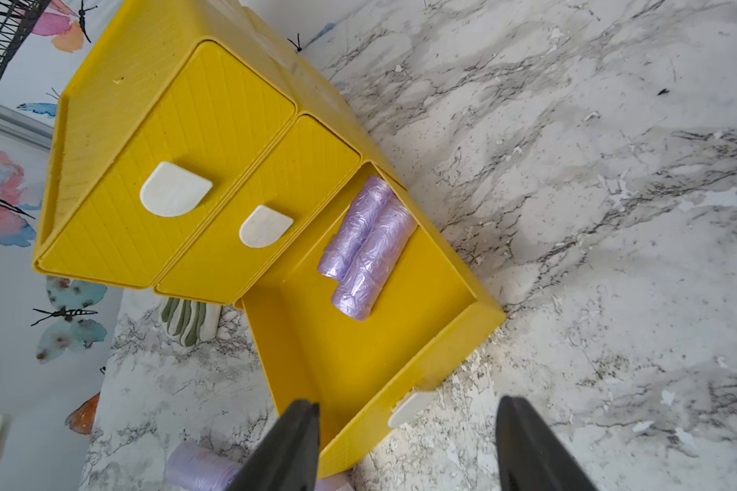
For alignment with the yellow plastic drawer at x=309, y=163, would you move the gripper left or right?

left

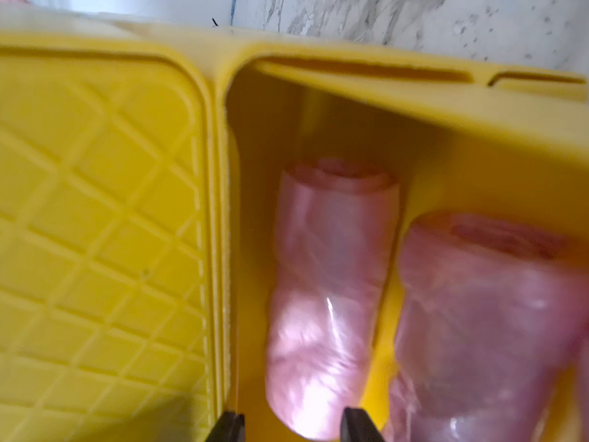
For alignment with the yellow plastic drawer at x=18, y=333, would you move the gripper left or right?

left

